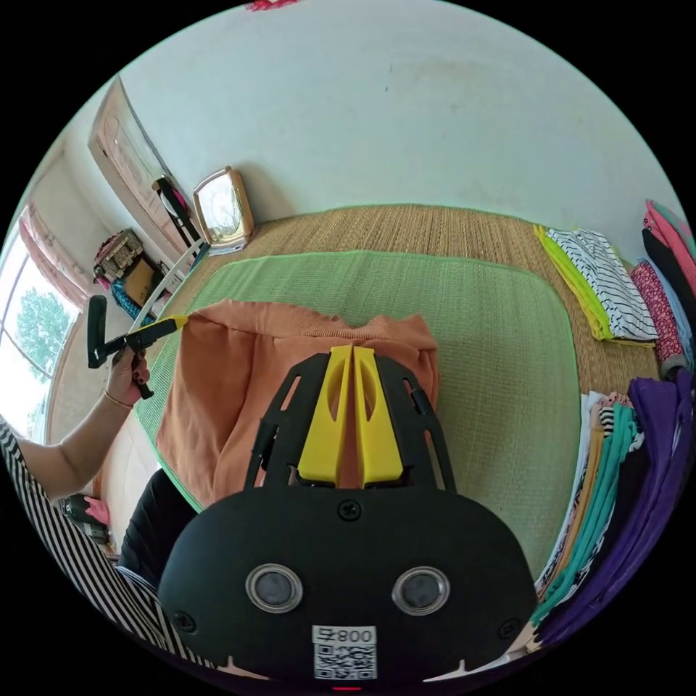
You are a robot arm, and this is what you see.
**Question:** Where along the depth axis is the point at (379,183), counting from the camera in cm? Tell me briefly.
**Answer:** It's about 55.5 cm away.

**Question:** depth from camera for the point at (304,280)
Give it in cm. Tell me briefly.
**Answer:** Depth: 52.8 cm.

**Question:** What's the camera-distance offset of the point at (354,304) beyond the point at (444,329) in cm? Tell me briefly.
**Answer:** That's about 8.5 cm.

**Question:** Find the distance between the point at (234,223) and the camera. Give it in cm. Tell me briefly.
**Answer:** Close to 74.6 cm.

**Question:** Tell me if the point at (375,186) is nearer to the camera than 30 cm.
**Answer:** no

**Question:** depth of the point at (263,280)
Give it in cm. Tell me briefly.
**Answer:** It's 58.8 cm away.

